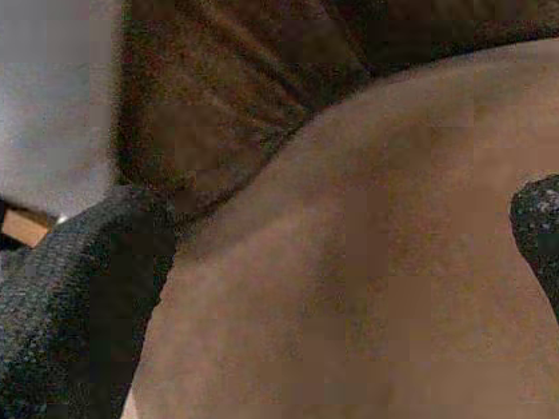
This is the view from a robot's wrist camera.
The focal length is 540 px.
* **the spot at pixel 530,20 depth (centimeters):** 47.9
* **the spot at pixel 271,132 depth (centimeters):** 58.5
* **the spot at pixel 530,100 depth (centimeters):** 43.3
* **the spot at pixel 523,71 depth (centimeters):** 46.3
* **the spot at pixel 162,246 depth (centimeters):** 9.9
* **the spot at pixel 412,298 depth (centimeters):** 36.6
* **camera-to-spot at pixel 234,30 distance (centimeters):** 51.9
* **straight-line distance the spot at pixel 234,30 to the spot at pixel 530,20 (centimeters):** 28.1
